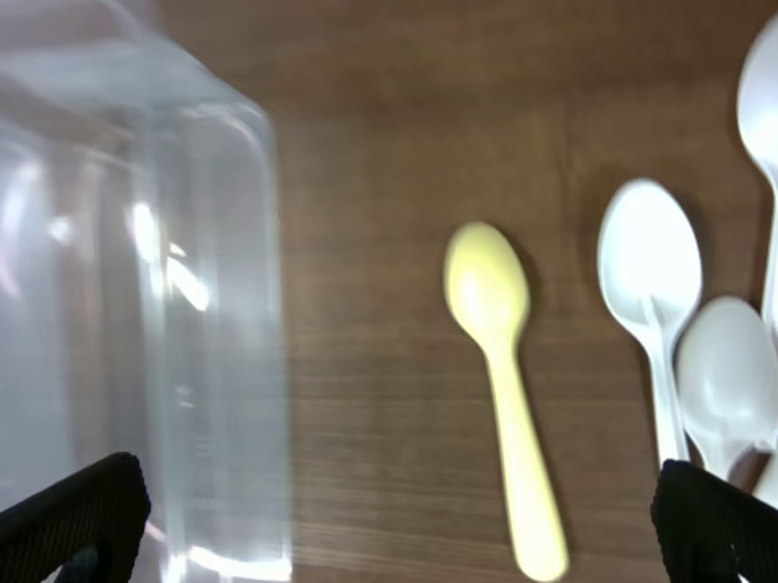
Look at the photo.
L/R of the yellow spoon w.r.t. gripper ... Right.
gripper advance to level with the yellow spoon ... 13.2 cm.
